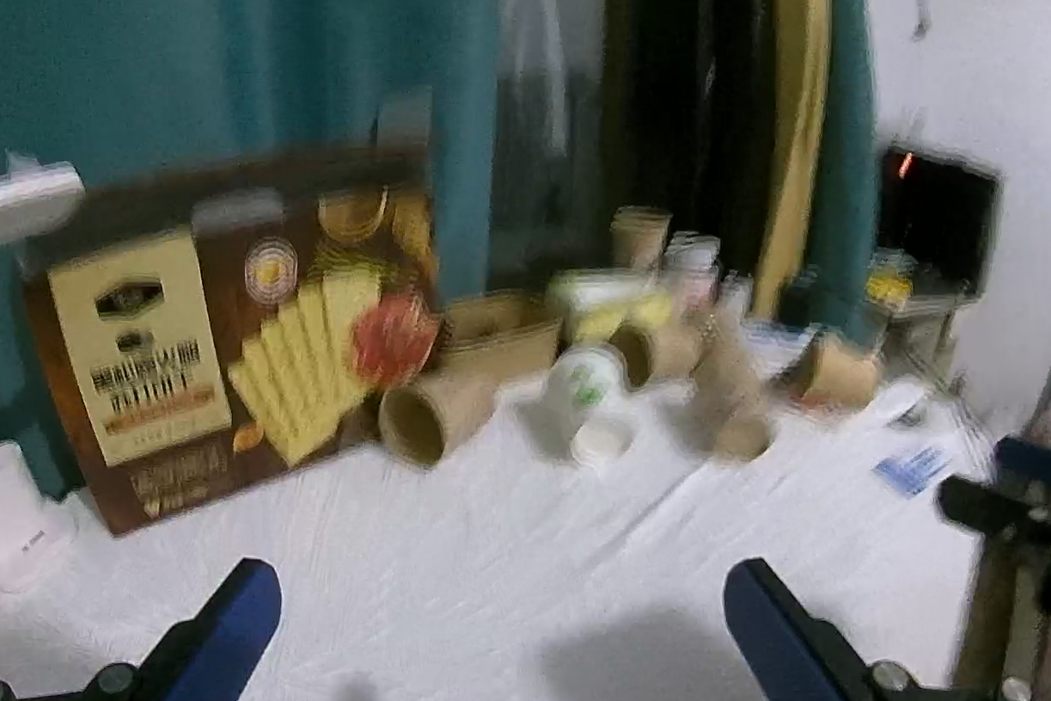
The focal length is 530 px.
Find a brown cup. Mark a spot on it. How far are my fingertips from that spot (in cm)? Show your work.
Where the fingertips would meet: at (499, 545), depth ≈ 13.1 cm
Brown cup: at (427, 415), depth ≈ 44.9 cm
Ahead = object depth - fingertip depth = 44.9 - 13.1 = 31.8 cm
Right of the fingertips ≈ -6.2 cm
Down from the fingertips ≈ -2.9 cm
Total distance = √(ahead² + right² + down²) = √(31.8² + (-6.2)² + (-2.9)²) = 32.5 cm
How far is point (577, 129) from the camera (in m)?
0.972
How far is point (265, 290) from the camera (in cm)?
35.3
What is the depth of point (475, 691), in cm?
25.7
